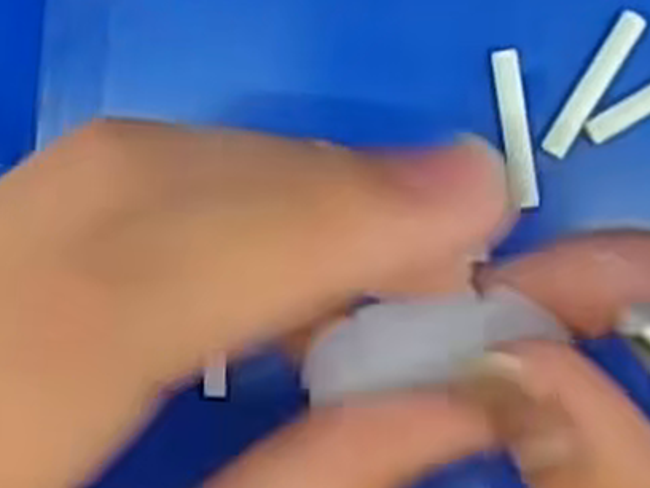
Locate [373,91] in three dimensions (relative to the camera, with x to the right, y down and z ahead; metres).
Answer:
(0.010, -0.033, 0.282)

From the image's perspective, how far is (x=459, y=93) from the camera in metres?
0.281

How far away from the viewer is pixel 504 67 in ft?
0.918

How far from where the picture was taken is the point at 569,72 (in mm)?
281

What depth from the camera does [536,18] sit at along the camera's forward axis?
0.281m

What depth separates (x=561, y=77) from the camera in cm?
28.1

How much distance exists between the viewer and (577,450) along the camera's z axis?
0.178 m

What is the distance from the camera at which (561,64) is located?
28.1 centimetres

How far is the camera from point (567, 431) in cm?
17.8

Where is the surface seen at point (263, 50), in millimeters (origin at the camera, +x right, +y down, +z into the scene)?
(-14, -43, 281)

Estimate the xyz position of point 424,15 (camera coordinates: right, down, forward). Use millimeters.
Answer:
(21, -50, 283)

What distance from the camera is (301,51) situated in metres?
0.282
